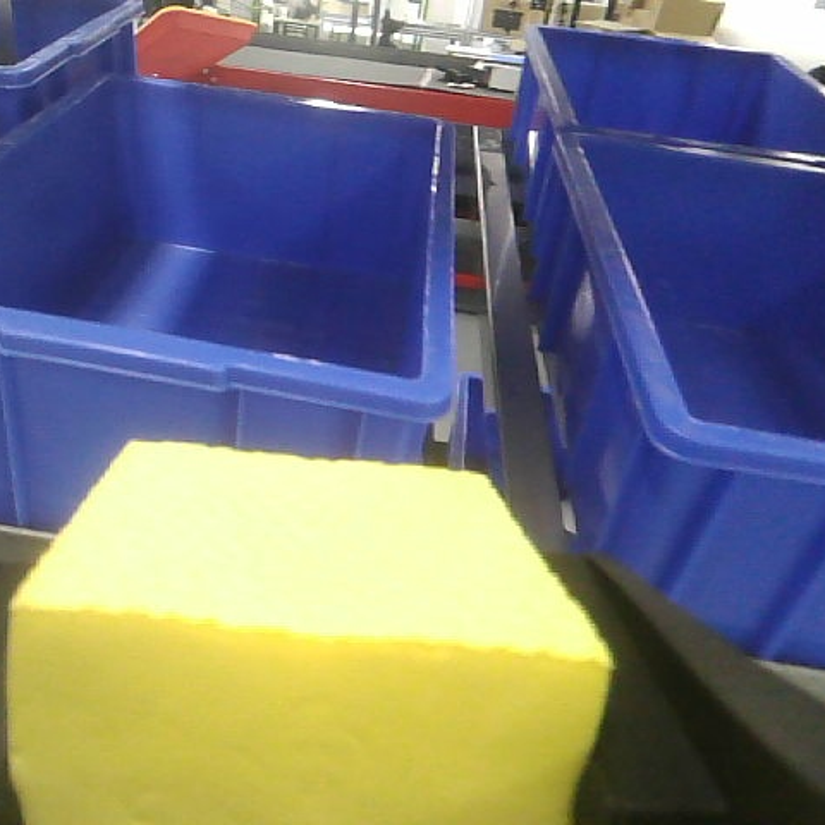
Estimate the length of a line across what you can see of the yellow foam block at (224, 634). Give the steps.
Actual size ≈ 5.4 cm
Endpoints: (11, 634), (595, 634)
Size in the image = 595 - 11 = 584 px
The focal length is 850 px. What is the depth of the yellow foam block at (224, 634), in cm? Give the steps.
Distance from the camera = focal length * actual size / size in the image = 850 * 5.4 / 584 = 7.9 cm
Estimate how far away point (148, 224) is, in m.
0.83
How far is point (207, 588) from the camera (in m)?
0.08
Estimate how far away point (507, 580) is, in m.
0.09
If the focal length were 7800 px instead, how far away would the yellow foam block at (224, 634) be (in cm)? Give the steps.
Distance from the camera = focal length * actual size / size in the image = 7800 * 5.4 / 584 = 72.1 cm
